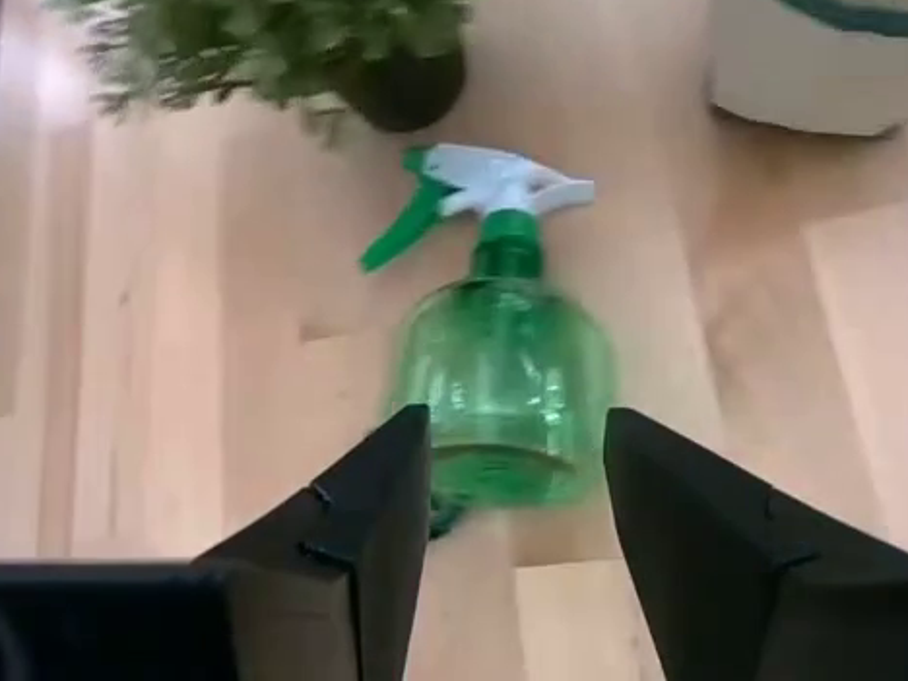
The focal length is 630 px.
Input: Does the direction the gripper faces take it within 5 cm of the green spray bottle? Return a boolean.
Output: true
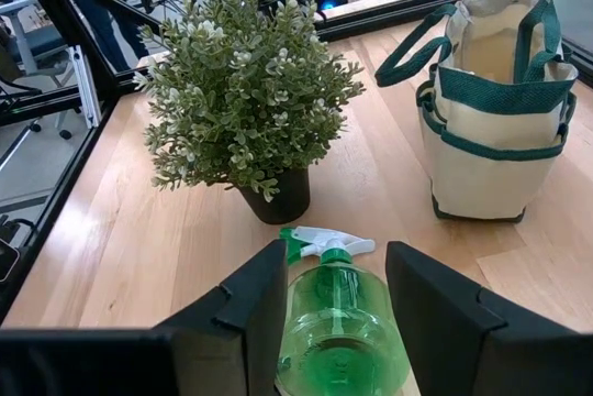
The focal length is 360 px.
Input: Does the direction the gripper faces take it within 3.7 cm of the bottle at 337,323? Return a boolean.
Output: false
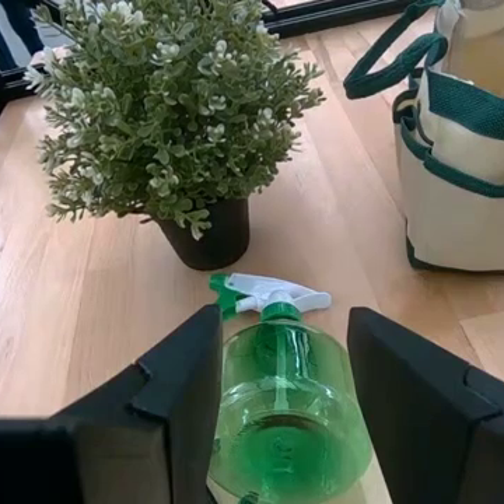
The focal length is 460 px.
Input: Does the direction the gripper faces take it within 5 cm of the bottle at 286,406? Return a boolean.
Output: false
